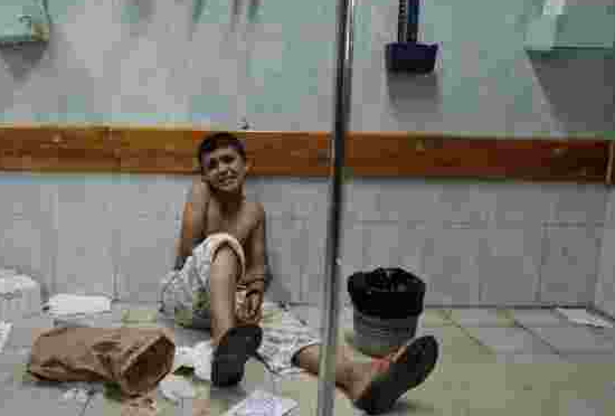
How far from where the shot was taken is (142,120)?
7.99ft

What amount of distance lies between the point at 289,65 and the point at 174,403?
1.60m

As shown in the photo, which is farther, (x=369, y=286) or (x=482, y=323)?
(x=482, y=323)

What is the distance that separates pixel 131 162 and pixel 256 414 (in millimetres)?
1366

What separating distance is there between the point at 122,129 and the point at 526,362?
1974mm

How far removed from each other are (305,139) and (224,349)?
117 centimetres

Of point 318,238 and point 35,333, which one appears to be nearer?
point 35,333

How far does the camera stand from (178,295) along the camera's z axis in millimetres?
2105

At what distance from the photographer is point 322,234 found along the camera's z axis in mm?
2581

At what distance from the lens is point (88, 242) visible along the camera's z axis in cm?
245

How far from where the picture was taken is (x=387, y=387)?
65.9 inches

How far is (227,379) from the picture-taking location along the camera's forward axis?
1.74 m

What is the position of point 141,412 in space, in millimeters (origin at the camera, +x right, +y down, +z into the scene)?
(-491, 600, 1494)

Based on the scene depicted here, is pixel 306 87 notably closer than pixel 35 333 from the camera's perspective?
No

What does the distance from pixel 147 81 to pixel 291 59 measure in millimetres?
684

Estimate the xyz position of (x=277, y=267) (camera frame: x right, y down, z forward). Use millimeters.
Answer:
(-160, 295, 2615)

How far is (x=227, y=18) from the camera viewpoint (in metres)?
2.43

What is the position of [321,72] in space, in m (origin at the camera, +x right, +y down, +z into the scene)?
(0.05, -0.64, 2.54)

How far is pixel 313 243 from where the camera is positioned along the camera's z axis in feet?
8.60

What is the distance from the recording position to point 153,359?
174cm

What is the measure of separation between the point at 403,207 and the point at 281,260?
649mm
